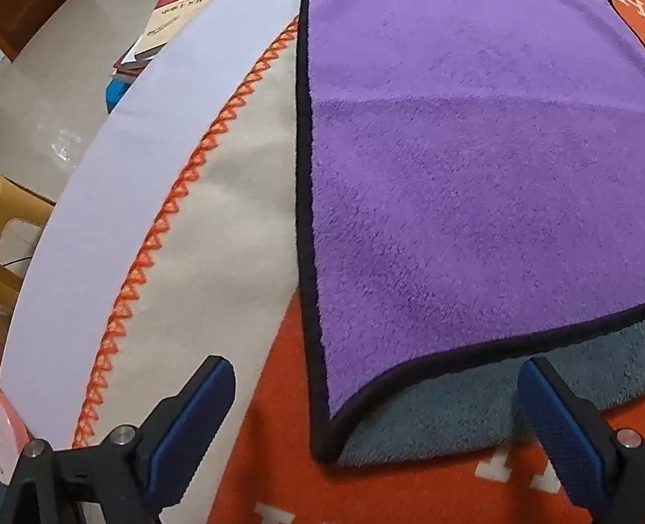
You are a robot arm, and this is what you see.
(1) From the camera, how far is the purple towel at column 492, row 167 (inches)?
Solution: about 5.9 inches
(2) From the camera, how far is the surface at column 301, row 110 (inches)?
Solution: about 6.6 inches
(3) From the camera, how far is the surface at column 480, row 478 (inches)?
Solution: about 4.7 inches
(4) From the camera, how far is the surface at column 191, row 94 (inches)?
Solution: about 7.4 inches
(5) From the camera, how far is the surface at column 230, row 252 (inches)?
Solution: about 6.2 inches
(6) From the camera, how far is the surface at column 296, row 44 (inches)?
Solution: about 7.3 inches
